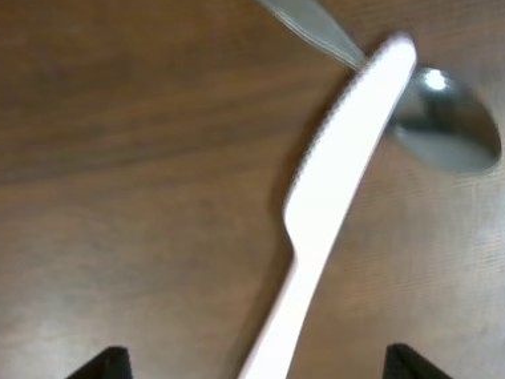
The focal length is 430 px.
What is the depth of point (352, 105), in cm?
14.5
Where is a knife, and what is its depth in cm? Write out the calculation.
Pixel: (322, 192)
Opposite edges: (283, 216), (335, 237)
Span in the image = √((335 − 283)² + (237 − 216)²) = 56 px
True span ≈ 2.2 cm
Distance = focal length × true span / span in the image = 430 × 2.2 / 56 = 16.9 cm
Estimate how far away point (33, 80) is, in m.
0.133
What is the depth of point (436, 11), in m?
0.137
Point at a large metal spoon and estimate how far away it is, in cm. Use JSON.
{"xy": [443, 126], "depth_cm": 15.0}
